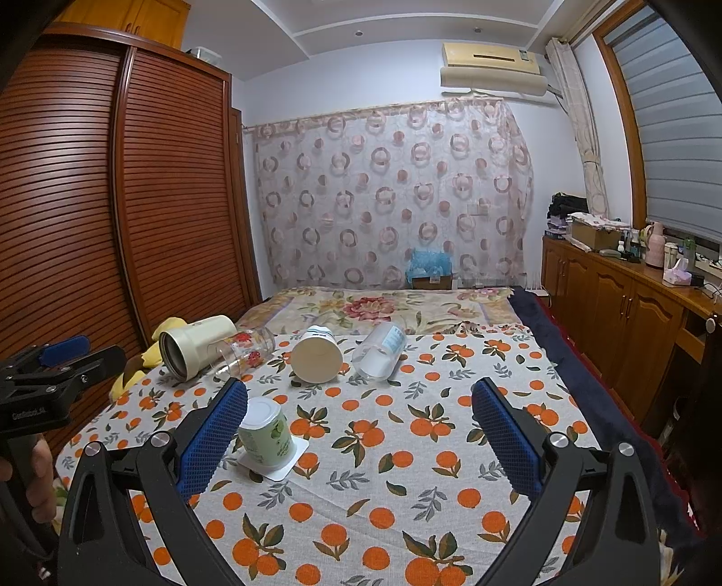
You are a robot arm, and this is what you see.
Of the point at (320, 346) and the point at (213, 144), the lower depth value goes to the point at (320, 346).
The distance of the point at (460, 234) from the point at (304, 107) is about 6 ft.
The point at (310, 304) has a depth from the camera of 5 ft.
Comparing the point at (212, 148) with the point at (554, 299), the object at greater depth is the point at (554, 299).
